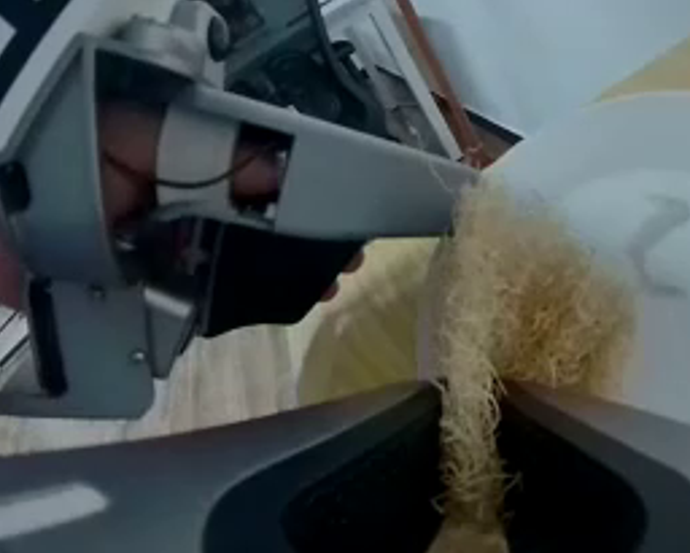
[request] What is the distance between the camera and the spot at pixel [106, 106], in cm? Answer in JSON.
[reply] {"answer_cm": 9.8}
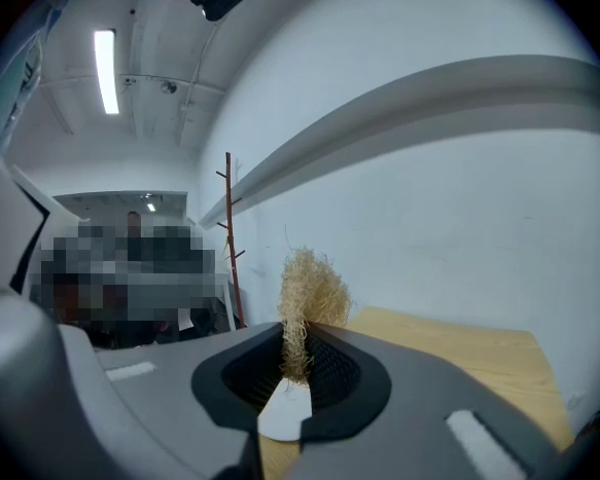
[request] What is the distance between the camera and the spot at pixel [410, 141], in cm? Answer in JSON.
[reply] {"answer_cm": 41.2}
